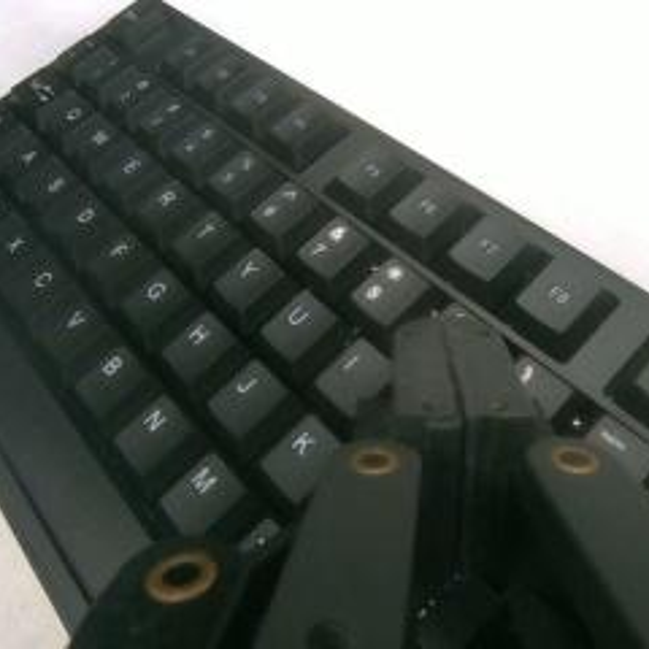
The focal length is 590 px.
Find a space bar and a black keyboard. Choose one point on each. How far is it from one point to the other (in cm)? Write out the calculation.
Space bar: at (95, 534), depth ≈ 11.6 cm
Black keyboard: at (155, 250), depth ≈ 15.4 cm
Gap in the image plane ≈ 6.1 cm
Depth gap = 15.4 − 11.6 = 3.8 cm
Straight-line distance = √(gap in the image plane² + depth gap²) = √(6.1² + 3.8²) = 7.2 cm
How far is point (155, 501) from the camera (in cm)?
12.0
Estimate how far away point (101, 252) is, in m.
0.151
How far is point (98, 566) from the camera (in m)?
0.113
